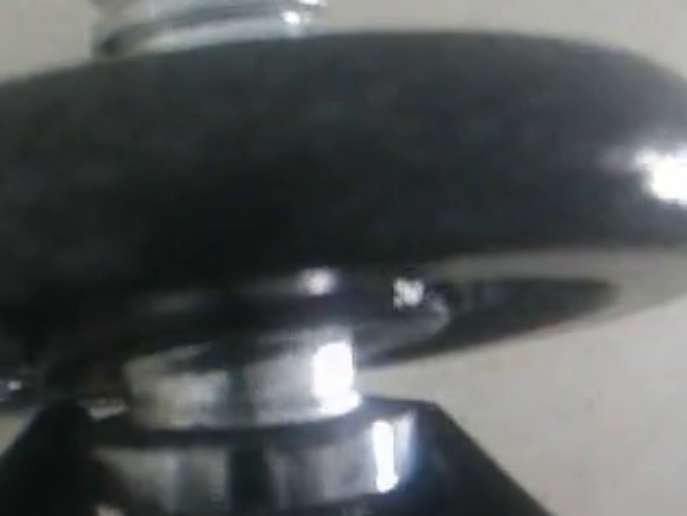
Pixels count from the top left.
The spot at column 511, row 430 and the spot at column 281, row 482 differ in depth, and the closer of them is the spot at column 281, row 482.
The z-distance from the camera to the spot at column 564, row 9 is 18 centimeters.
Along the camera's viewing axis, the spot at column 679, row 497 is 18 centimeters out.
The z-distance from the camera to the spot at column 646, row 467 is 18 centimeters.
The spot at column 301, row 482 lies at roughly 9 centimeters from the camera.
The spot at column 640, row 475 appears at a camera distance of 18 centimeters.
